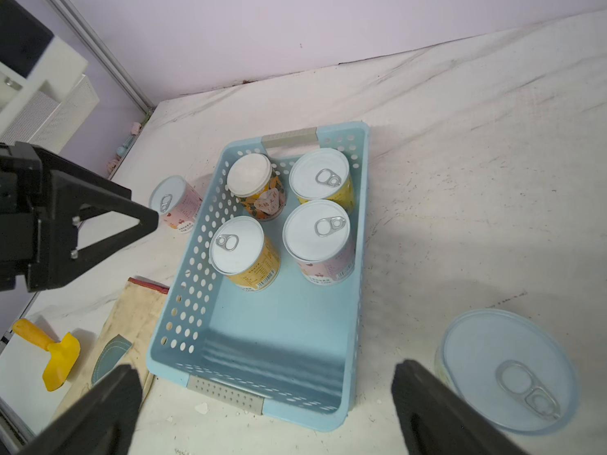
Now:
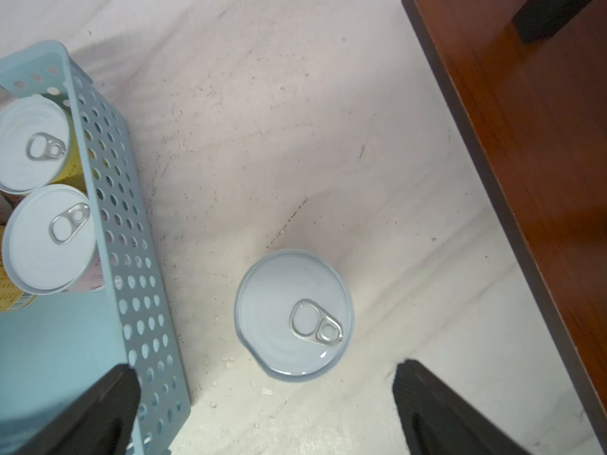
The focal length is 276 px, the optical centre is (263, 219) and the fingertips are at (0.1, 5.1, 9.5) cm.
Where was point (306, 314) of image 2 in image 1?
[518, 375]
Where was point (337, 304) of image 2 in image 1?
[558, 384]
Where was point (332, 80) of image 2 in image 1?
[585, 202]
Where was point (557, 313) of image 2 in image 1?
out of view
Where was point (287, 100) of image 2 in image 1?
[525, 204]
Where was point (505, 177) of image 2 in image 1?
out of view
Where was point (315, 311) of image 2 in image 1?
[529, 378]
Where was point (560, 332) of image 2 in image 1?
out of view
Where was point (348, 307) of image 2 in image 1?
[571, 392]
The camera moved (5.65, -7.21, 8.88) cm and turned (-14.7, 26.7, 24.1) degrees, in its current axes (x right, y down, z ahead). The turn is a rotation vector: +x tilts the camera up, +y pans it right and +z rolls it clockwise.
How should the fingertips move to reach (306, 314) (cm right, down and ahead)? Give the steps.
Same point in image 1: (518, 375)
Lens distortion: small
Corrected for the turn = (518, 375) rotated by (14.7, -26.7, -24.1) degrees = (352, 208)
Shift in y = 208 - 314 = -106 px
Pixels from centre = 208 - 219 = -11 px
Depth = (focal length * move down - pixels from centre * move ahead) / shift = (276 * (-7.21) - (-11) * 8.88) / (-106) = (-1989.96 - (-97.68)) / (-106) = -1892.28 / (-106) = 17.9 cm
Right of the camera ~ 2.8 cm
Down from the camera ~ 5.7 cm
From the fingertips = (right, down, depth) - fingertips = (2.8, 5.7, 17.9) - (0.1, 5.1, 9.5) = (2.7, 0.6, 8.4) cm
Between the fingers? no
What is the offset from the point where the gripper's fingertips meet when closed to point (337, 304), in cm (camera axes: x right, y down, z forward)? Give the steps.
Same point in image 1: (558, 384)
Lens distortion: small
Corrected for the turn = (558, 384) rotated by (14.7, -26.7, -24.1) degrees = (372, 202)
Shift in y = 202 - 304 = -102 px
Pixels from centre = 202 - 219 = -17 px
Depth = (focal length * move down - pixels from centre * move ahead) / shift = (276 * (-7.21) - (-17) * 8.88) / (-102) = (-1989.96 - (-150.96)) / (-102) = -1839 / (-102) = 18.0 cm
Right of the camera ~ 4.8 cm
Down from the camera ~ 5.1 cm
From the fingertips = (right, down, depth) - fingertips = (4.8, 5.1, 18.0) - (0.1, 5.1, 9.5) = (4.7, 0.0, 8.5) cm
Between the fingers? no
